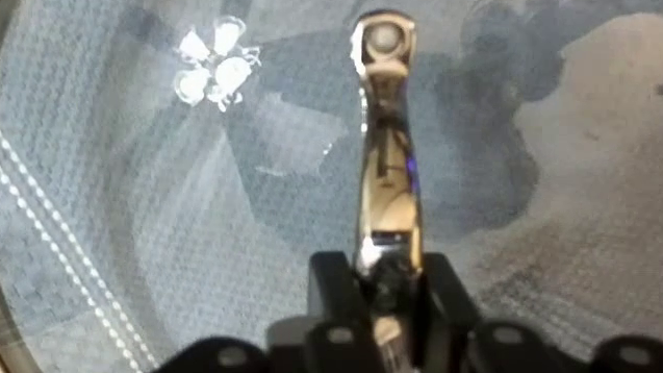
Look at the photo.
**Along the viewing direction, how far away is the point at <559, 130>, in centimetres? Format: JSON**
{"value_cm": 25.8}

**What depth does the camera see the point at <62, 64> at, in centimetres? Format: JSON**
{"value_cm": 24.8}

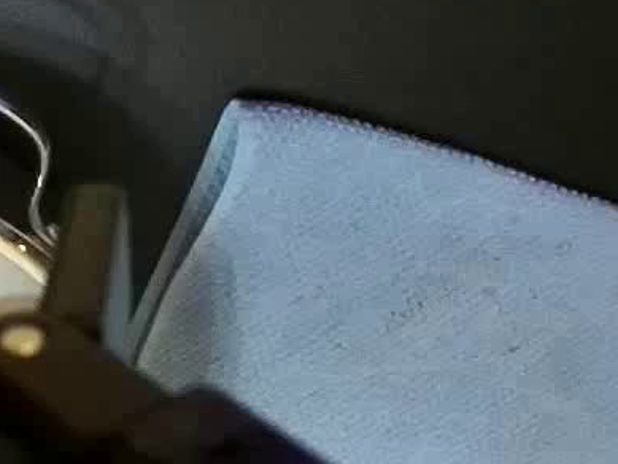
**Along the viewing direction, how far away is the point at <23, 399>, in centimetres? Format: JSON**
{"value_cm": 10.8}

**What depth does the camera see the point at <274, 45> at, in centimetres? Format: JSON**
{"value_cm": 47.2}

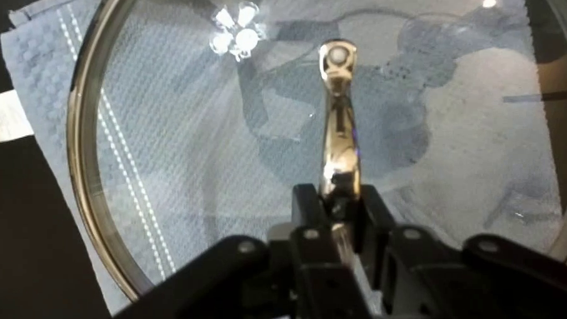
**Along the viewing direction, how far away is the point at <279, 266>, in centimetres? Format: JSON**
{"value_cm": 12.2}

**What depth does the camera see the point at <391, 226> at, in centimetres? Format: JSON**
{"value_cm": 14.0}

